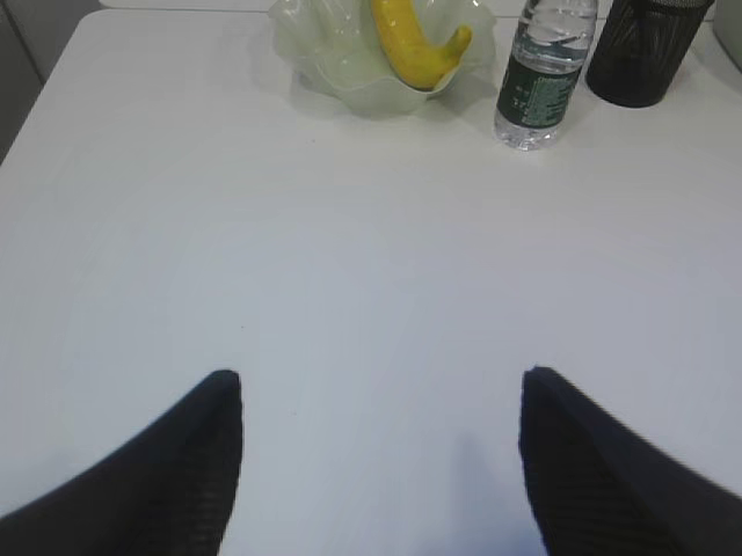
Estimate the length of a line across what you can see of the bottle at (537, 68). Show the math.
Real size: about 5.6 cm
Edges: (509, 61), (576, 79)
Apparent size = sqrt((576 - 509)^2 + (79 - 61)^2) = 69 px
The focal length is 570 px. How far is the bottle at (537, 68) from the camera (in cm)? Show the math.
Distance = focal length * real size / apparent size = 570 * 5.6 / 69 = 46.3 cm
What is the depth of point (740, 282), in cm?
43.5
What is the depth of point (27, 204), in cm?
45.2
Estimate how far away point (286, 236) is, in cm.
44.2
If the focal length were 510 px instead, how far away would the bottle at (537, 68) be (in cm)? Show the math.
Distance = focal length * real size / apparent size = 510 * 5.6 / 69 = 41.4 cm
